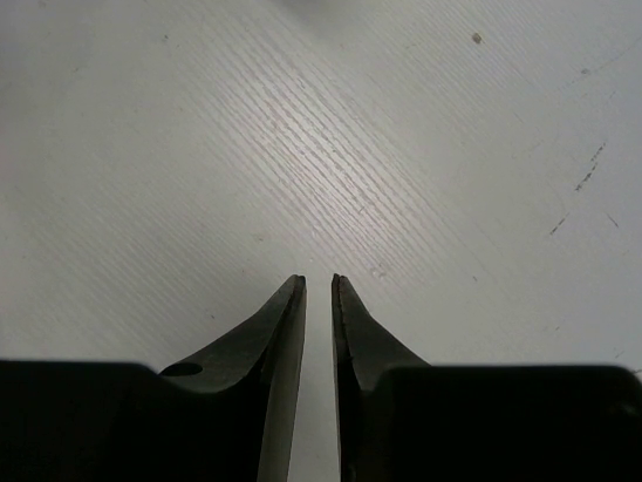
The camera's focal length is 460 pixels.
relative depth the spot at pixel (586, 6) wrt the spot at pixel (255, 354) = 7.8 inches
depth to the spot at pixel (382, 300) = 10.8 inches
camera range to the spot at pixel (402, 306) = 10.8 inches
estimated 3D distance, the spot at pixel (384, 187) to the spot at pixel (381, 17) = 4.1 inches
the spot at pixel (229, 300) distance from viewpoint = 10.6 inches
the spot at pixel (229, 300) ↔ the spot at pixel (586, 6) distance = 11.4 inches
